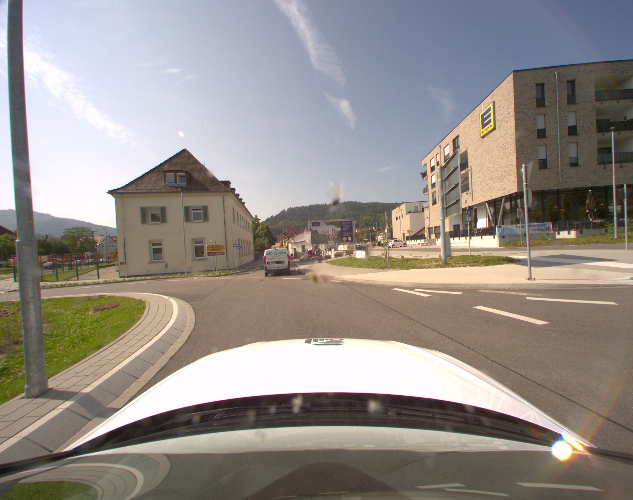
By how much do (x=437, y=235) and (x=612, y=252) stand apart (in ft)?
82.3

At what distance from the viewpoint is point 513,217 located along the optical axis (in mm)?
27803

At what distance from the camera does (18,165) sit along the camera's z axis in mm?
2317

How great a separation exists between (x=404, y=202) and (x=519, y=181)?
129ft

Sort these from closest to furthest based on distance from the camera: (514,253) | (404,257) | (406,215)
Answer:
1. (514,253)
2. (404,257)
3. (406,215)

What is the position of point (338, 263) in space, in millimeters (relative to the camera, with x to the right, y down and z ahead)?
(1404, 1167, 18609)

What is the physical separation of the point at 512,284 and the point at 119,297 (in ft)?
44.4

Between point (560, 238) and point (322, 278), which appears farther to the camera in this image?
point (560, 238)

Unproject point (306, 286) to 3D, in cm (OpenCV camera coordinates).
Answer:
(-59, 155, 989)

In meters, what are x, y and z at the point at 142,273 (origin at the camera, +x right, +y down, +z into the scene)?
(-18.70, 2.59, 24.82)

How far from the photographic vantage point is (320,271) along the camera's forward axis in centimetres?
1496

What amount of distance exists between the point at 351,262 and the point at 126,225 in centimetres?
2354

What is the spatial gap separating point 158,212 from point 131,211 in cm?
247

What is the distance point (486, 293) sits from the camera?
6847mm

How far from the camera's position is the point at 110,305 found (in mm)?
7443

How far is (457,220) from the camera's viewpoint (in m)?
38.8

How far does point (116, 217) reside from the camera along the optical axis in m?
24.3

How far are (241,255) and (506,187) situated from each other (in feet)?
106

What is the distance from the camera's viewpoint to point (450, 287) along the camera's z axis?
8.05 metres

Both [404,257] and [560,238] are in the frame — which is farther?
[560,238]

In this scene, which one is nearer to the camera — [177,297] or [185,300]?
[185,300]

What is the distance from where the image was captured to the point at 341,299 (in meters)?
7.17

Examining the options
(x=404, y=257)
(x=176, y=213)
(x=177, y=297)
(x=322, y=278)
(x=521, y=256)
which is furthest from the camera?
(x=176, y=213)
